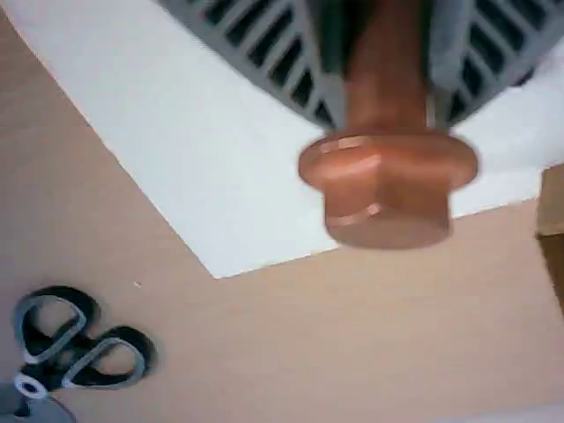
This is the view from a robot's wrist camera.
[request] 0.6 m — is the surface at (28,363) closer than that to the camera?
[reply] yes
